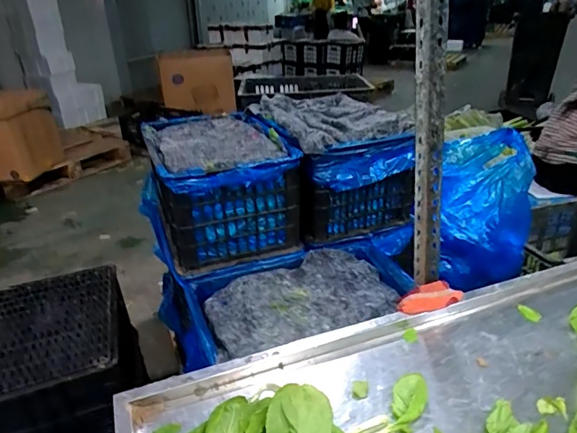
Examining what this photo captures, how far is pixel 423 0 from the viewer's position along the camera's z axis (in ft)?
1.781

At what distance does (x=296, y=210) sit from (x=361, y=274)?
225 millimetres

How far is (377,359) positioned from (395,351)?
0.034m

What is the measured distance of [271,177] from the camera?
1019mm

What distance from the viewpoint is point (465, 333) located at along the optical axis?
677mm

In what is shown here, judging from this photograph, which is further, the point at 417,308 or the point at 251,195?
the point at 251,195

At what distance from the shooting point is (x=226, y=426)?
515 mm

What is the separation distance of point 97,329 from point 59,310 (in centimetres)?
14.9

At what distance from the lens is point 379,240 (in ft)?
4.060

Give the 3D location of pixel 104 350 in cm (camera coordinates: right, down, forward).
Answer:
(-43.2, 31.5, 103.8)

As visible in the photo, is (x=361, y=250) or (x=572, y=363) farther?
(x=361, y=250)

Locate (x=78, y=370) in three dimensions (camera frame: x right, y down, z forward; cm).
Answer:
(-47.1, 34.5, 99.1)

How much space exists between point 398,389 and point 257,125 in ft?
3.061

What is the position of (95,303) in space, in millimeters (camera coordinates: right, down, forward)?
(-528, 236, 1207)

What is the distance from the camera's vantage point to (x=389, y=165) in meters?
1.119

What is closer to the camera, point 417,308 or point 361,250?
point 417,308

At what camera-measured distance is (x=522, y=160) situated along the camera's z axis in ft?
3.835

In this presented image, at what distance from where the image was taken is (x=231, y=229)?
3.481 feet

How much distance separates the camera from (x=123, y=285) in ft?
7.140

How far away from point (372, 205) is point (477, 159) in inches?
14.52

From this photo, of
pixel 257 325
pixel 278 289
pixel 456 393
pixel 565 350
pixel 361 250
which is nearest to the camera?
pixel 456 393

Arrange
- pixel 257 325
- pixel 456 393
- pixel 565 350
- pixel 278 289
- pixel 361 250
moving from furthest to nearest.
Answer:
1. pixel 361 250
2. pixel 278 289
3. pixel 257 325
4. pixel 565 350
5. pixel 456 393

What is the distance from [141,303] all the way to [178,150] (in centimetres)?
112.8
